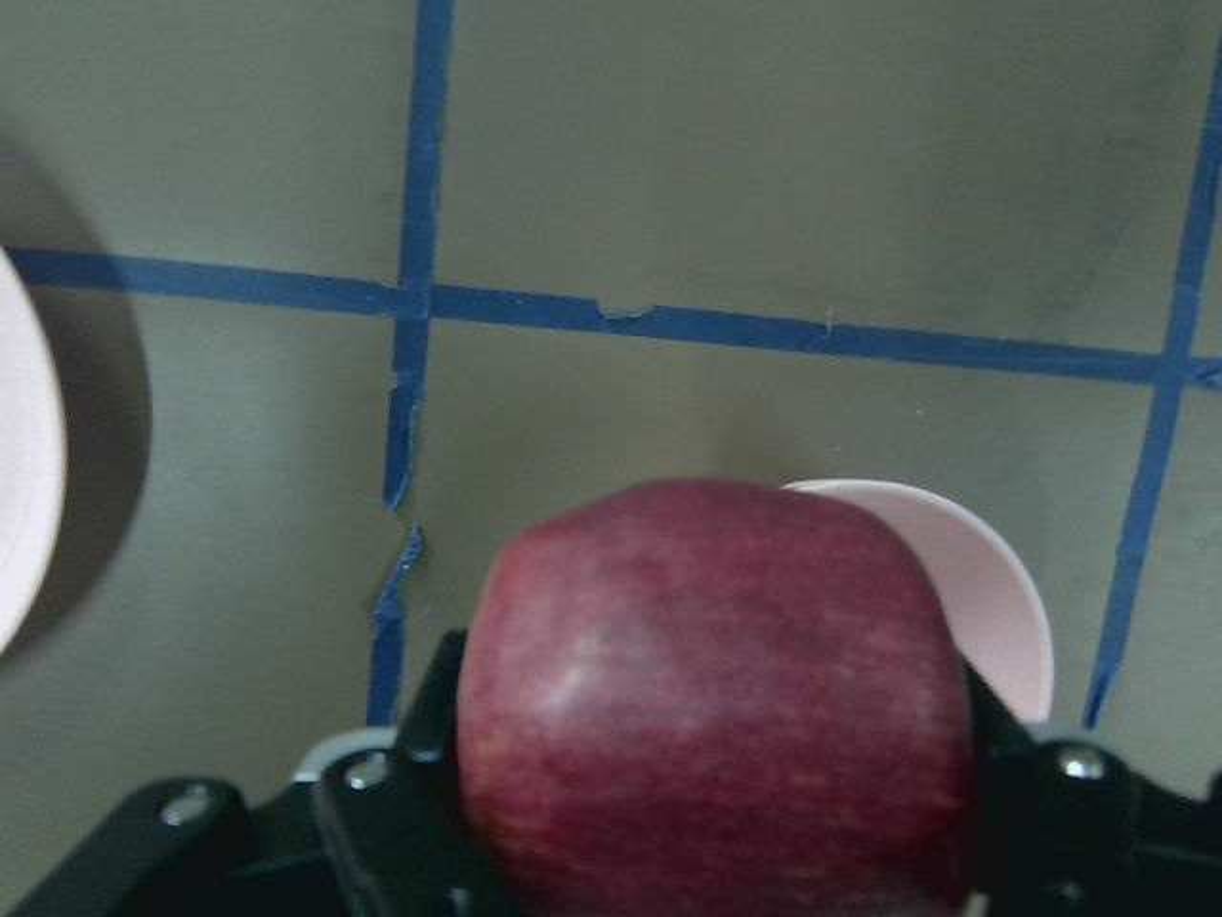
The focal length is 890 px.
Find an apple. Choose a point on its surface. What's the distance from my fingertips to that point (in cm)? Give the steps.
Where the fingertips would meet: at (690, 672), depth ≈ 15.9 cm
Apple: at (715, 721), depth ≈ 11.1 cm
Forward = object depth - fingertip depth = 11.1 - 15.9 = -4.8 cm
Right of the fingertips ≈ 0.0 cm
Down from the fingertips ≈ -0.5 cm
Distance = √(forward² + right² + down²) = √((-4.8)² + 0.0² + (-0.5)²) = 4.8 cm
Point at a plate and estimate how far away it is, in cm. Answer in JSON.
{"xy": [31, 402], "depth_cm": 23.5}
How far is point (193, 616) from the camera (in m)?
0.269
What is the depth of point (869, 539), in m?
0.133
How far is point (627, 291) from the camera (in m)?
0.267
